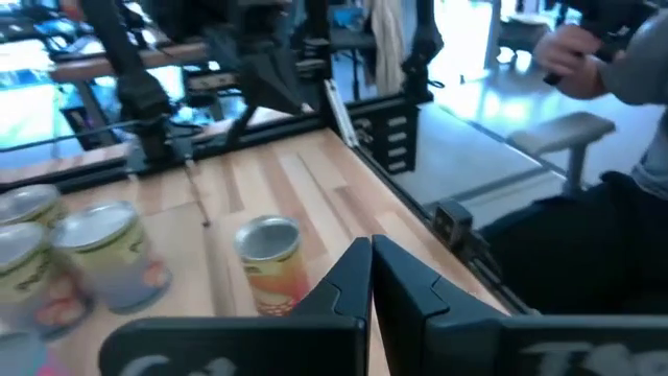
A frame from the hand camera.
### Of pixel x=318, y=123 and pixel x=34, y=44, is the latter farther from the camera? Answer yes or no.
yes

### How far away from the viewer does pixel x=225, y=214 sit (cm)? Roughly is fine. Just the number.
54

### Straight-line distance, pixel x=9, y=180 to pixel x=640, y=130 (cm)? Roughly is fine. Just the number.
309

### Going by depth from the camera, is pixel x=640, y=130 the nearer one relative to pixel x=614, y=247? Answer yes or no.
no

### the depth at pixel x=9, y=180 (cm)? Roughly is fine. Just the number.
66

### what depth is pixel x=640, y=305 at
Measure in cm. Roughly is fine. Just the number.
58

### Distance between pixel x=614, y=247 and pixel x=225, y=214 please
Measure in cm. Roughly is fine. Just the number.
69

